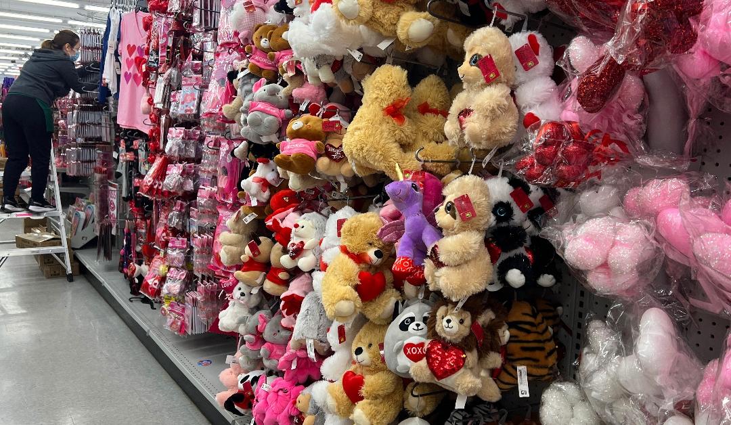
[request] What's the z-distance of the stuffed animal with red bow at pixel 360,273 from the camera in cm?
[reply] 183cm
[request] how far behind the white stuffed animal at pixel 535,78, depth-wise, is the hanging clothing at pixel 131,72 in cm?
[reply] 265cm
[request] Which is the more faraway one, the purple unicorn plush at pixel 413,225 or point 709,45?
[reply] the purple unicorn plush at pixel 413,225
[request] Which of point 415,144 and point 453,227 is at the greater distance from the camera?
[reply] point 415,144
[request] I'd like to know the distance between the stuffed animal with red bow at pixel 360,273 and the purple unicorn plush at pixel 413,225. Answer in cm.
[reply] 22cm
